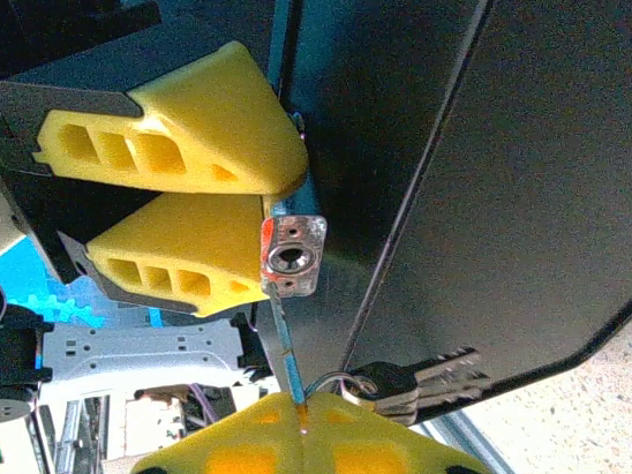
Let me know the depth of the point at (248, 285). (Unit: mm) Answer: 124
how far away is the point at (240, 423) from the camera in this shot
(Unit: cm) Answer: 7.5
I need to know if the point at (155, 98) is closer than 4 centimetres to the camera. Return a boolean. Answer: False
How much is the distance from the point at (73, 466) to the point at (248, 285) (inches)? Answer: 194.4
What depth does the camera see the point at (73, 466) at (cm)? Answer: 399.3
